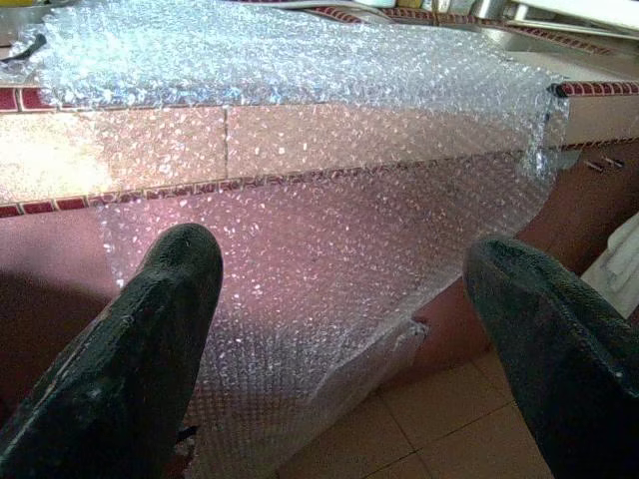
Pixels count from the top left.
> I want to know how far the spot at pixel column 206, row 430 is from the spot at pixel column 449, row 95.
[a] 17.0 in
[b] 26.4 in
a
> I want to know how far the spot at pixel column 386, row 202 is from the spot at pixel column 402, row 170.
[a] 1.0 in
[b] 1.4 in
b
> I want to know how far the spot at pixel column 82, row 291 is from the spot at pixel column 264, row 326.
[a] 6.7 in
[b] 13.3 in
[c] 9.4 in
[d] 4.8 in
a
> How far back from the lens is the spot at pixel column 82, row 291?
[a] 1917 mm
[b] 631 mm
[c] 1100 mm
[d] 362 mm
d
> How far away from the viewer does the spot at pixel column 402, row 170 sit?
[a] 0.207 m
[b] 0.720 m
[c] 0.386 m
c
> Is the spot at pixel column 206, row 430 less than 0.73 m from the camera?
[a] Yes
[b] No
a
